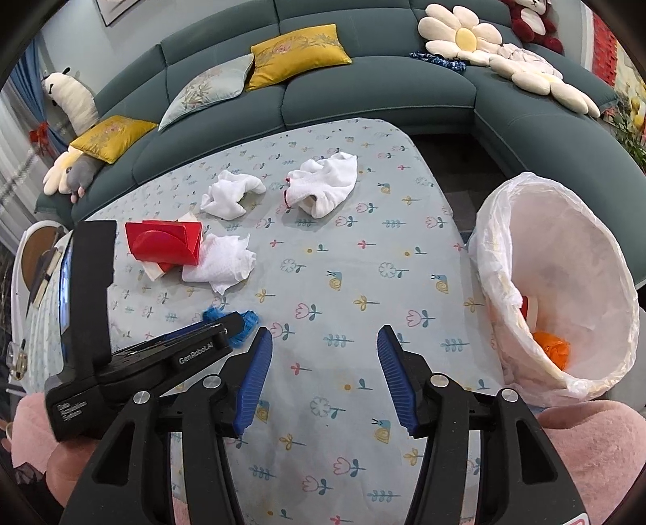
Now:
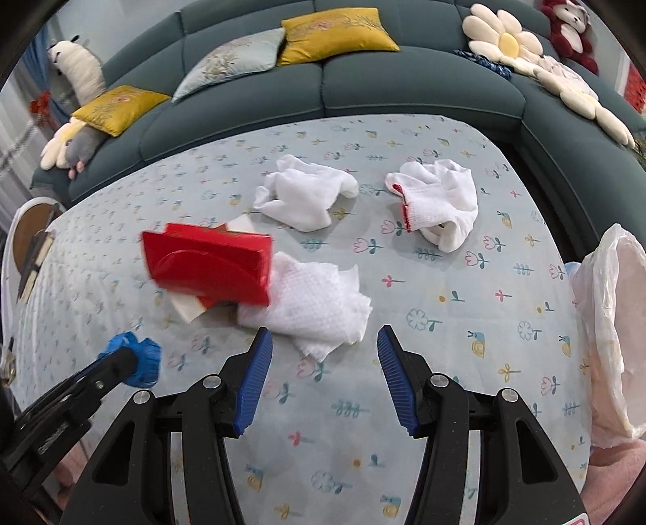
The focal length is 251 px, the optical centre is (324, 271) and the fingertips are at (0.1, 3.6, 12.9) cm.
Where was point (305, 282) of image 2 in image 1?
[218, 248]
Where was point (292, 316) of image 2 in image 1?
[208, 269]
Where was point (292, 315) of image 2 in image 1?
[208, 268]
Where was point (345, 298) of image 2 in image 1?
[236, 253]
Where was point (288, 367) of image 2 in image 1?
[207, 303]
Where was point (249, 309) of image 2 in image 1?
[187, 269]
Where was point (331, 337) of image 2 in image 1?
[226, 277]
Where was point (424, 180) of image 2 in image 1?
[312, 171]
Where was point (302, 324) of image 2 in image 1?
[212, 272]
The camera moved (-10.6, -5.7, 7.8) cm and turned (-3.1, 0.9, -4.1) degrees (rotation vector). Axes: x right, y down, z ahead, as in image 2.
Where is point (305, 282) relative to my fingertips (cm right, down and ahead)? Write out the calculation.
Same point in image 1: (218, 248)
Lens distortion: too large to triangulate
Depth ≈ 18.1 cm
Right of the camera = (x − centre x) × depth / focal length = (305 − 324) × 18.1 / 251 = -1.4 cm
Down from the camera = (y − centre y) × depth / focal length = (282 − 271) × 18.1 / 251 = 0.8 cm
From the fingertips = (right, down, depth) − fingertips = (-1.4, 0.8, 18.1) − (0.1, 3.6, 12.9) = (-1.5, -2.8, 5.2) cm
Between the fingers? no
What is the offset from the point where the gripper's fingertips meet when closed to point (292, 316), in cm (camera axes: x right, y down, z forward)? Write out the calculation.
Same point in image 1: (208, 269)
Lens distortion: too large to triangulate
Depth ≈ 17.2 cm
Right of the camera = (x − centre x) × depth / focal length = (292 − 324) × 17.2 / 251 = -2.2 cm
Down from the camera = (y − centre y) × depth / focal length = (316 − 271) × 17.2 / 251 = 3.1 cm
From the fingertips = (right, down, depth) − fingertips = (-2.2, 3.1, 17.2) − (0.1, 3.6, 12.9) = (-2.3, -0.5, 4.3) cm
Between the fingers? no
